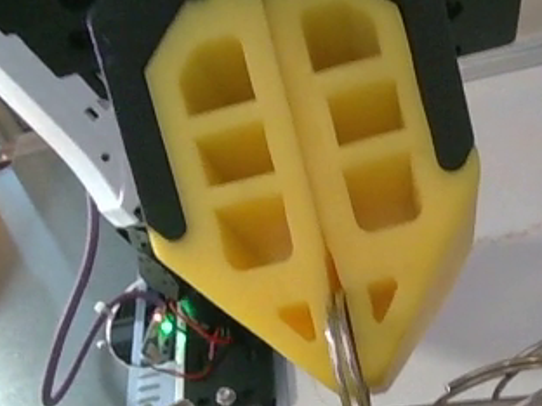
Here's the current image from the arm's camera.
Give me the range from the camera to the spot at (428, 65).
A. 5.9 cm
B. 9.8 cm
B. 9.8 cm
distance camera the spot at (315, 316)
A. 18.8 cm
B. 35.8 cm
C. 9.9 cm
C. 9.9 cm
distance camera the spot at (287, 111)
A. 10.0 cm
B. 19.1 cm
A. 10.0 cm
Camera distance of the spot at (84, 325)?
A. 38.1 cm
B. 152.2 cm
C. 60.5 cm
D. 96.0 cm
C. 60.5 cm
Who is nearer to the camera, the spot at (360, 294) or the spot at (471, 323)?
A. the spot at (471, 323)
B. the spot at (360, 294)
B. the spot at (360, 294)
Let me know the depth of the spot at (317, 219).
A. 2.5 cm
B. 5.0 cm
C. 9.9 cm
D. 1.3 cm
C. 9.9 cm
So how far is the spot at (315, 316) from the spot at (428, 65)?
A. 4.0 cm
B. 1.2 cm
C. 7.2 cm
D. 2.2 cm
A. 4.0 cm
